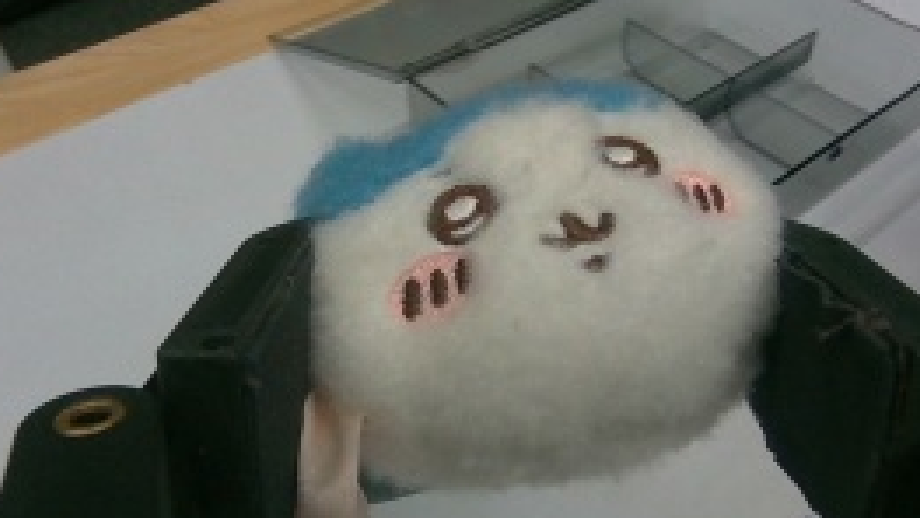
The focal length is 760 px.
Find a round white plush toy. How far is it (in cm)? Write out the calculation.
Location: (543, 236)
Edges: (318, 304), (774, 263)
Size in pixels = sqrt((774 - 318)**2 + (304 - 263)**2) = 458 px
True size ~ 4.8 cm
Depth = focal length * true size / size in pixels = 760 * 4.8 / 458 = 8.0 cm
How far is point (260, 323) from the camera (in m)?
0.068
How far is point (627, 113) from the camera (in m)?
0.082
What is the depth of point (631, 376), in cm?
7.3
